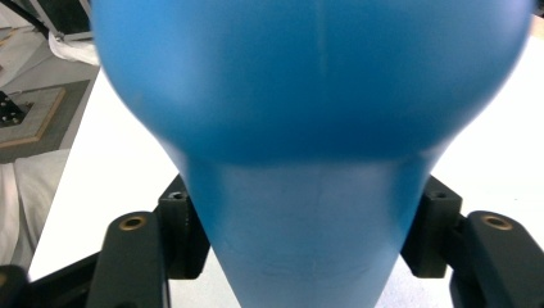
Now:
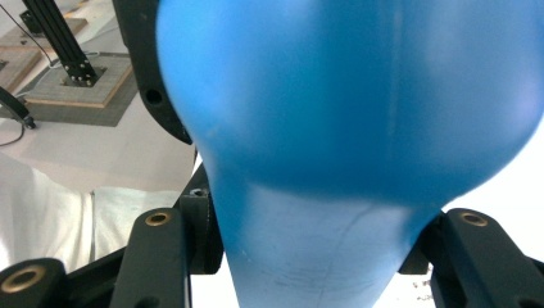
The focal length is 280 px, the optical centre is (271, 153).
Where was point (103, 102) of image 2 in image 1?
[36, 134]
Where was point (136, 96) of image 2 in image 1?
[73, 120]
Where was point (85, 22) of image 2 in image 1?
[1, 68]
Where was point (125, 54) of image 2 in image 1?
[51, 86]
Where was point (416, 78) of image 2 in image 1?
out of view
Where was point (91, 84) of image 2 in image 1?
[19, 121]
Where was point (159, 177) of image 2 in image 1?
hidden
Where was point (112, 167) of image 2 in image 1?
hidden
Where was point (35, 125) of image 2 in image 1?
out of view
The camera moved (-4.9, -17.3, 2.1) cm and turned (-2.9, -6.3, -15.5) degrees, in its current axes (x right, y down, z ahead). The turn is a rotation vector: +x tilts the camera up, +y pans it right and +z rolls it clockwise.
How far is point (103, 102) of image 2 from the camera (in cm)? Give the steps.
Match in image 1: (36, 134)
Lens distortion: small
Corrected for the turn = (36, 134) rotated by (2.9, 6.3, 15.5) degrees = (96, 68)
Shift in y = 68 - 102 = -34 px
Pixels from centre = 68 - 153 = -85 px
Depth = (focal length · move down - pixels from centre · move ahead) / shift = (280 · (-17.3) - (-85) · 2.1) / (-34) = (-4844 - (-178.5)) / (-34) = -4665.5 / (-34) = 137.2 cm
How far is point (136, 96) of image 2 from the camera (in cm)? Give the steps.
Match in image 1: (73, 120)
Lens distortion: small
Corrected for the turn = (73, 120) rotated by (2.9, 6.3, 15.5) degrees = (130, 63)
Shift in y = 63 - 96 = -33 px
Pixels from centre = 63 - 153 = -90 px
Depth = (focal length · move down - pixels from centre · move ahead) / shift = (280 · (-17.3) - (-90) · 2.1) / (-33) = (-4844 - (-189)) / (-33) = -4655 / (-33) = 141.1 cm
